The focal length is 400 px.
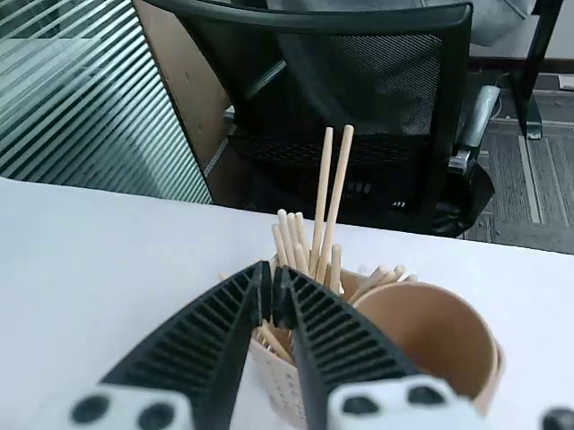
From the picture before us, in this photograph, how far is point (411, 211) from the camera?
835mm

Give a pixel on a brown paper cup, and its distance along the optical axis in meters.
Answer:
(430,335), 0.232 meters

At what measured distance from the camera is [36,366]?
40.8 cm

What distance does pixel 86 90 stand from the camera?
88.8cm

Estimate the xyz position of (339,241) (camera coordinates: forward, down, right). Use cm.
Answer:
(48.3, 3.1, 5.3)

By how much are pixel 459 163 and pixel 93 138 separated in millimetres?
781

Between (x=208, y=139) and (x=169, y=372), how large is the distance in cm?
126.2

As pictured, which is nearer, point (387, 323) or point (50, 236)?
point (387, 323)

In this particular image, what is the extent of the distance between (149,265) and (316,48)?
15.43 inches

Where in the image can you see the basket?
[277, 375]

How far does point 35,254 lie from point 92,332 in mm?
162

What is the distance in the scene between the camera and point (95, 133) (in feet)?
3.036

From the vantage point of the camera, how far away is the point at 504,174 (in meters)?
1.476

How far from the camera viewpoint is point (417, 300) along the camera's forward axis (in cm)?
22.7

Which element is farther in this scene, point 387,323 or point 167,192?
point 167,192

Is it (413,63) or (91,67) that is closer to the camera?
(413,63)

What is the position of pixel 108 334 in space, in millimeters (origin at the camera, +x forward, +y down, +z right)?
(426, 125, -196)

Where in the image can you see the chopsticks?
(335, 206)

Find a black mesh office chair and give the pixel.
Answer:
(359, 99)

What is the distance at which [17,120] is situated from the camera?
2.506ft

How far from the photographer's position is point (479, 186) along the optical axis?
0.805 metres
